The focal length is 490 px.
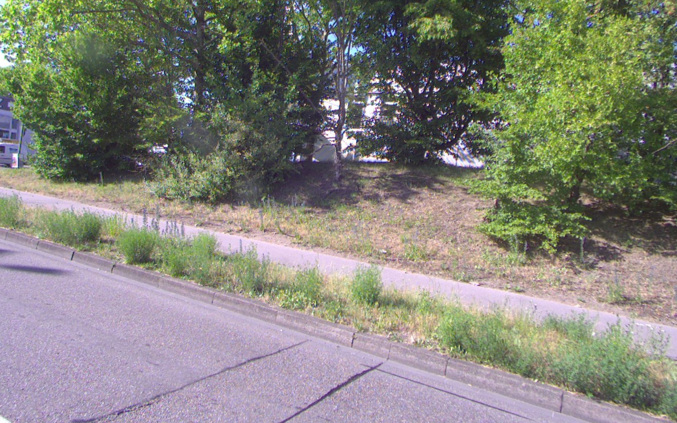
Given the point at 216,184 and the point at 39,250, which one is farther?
the point at 216,184

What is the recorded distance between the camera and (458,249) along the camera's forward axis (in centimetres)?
1040

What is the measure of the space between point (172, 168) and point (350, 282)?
937 cm

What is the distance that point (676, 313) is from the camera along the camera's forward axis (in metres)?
7.83

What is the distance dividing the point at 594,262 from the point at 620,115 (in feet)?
8.65

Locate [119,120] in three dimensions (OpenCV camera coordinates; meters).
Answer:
(-7.59, -3.03, 16.35)

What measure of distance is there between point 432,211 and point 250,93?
6.67 meters

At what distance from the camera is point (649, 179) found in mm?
9241

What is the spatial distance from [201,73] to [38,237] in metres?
9.82

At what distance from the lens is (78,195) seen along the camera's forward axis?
14862 millimetres

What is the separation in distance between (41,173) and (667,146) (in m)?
18.7

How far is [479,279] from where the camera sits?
9056 mm

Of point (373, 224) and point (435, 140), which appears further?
point (435, 140)

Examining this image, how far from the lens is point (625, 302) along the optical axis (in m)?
8.17

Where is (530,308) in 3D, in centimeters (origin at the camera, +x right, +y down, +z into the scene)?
(284, 138, 753)

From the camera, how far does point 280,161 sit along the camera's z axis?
47.6 feet

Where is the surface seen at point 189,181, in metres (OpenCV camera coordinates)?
(-4.36, -0.85, 13.93)

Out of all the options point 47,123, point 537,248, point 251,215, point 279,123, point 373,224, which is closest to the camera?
point 537,248

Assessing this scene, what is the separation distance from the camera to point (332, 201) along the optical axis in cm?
1318

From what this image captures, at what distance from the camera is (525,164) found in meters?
10.3

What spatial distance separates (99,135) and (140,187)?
264 centimetres

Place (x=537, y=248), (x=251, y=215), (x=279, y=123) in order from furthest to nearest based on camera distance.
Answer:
(x=279, y=123)
(x=251, y=215)
(x=537, y=248)

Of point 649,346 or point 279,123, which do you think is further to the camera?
point 279,123
